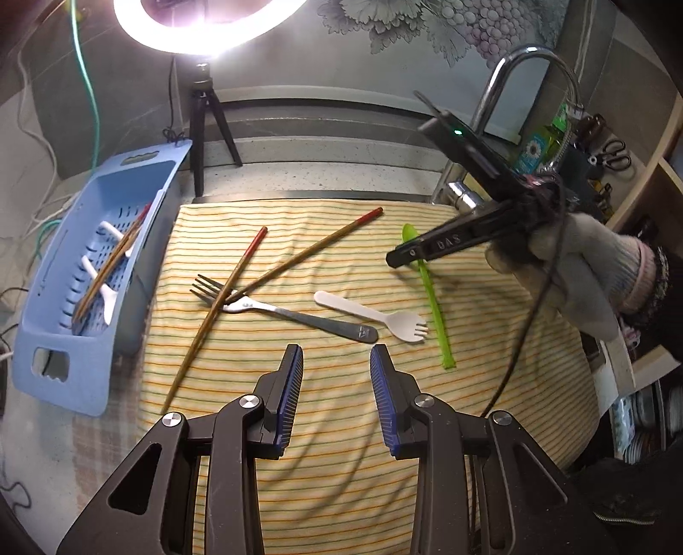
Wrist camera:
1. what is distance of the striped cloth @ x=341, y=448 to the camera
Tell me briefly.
Approximately 17.6 cm.
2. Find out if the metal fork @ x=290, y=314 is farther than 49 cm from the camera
no
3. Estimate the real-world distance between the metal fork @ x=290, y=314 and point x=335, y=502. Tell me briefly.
~16.8 cm
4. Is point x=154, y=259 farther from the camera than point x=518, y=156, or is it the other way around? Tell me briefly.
Looks like point x=518, y=156.
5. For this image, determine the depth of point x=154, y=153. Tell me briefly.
Roughly 29.6 cm from the viewpoint.
